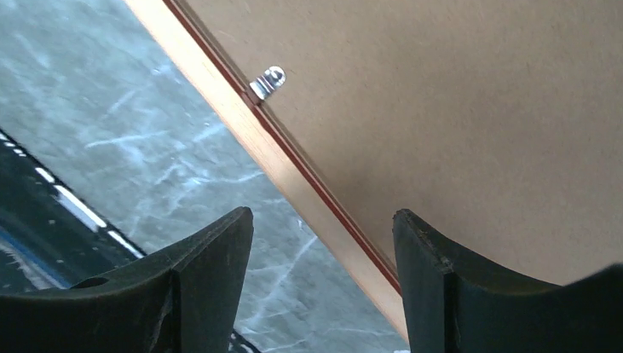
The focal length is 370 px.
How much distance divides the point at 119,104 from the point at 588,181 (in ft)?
0.74

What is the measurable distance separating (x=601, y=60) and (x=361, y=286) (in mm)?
142

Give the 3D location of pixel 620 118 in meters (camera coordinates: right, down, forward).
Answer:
(0.127, -0.024, 0.141)

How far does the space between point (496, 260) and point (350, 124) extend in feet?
0.32

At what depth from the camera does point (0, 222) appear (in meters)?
0.24

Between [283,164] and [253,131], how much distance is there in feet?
0.06

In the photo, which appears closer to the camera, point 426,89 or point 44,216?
point 426,89

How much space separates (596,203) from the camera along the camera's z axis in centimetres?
15.5

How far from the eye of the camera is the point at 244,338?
240 millimetres

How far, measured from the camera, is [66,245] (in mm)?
237

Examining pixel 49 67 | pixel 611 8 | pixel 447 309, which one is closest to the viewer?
pixel 447 309

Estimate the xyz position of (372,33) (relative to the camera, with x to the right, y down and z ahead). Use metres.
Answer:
(0.024, -0.057, 0.146)

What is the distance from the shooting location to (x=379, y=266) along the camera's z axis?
0.18m

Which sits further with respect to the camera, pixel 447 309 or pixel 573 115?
pixel 573 115

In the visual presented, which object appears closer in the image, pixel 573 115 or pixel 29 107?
pixel 573 115

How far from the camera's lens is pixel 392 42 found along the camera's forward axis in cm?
14.5

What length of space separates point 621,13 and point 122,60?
0.707 ft

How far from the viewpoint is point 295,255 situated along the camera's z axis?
20.7 centimetres

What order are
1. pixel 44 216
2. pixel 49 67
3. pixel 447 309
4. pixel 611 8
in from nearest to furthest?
pixel 447 309, pixel 611 8, pixel 49 67, pixel 44 216

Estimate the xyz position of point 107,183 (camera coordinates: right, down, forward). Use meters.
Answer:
(-0.114, 0.004, 0.215)

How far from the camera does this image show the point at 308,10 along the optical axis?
0.15m

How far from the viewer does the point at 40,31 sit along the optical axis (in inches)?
7.41

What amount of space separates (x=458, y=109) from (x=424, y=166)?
2.9cm
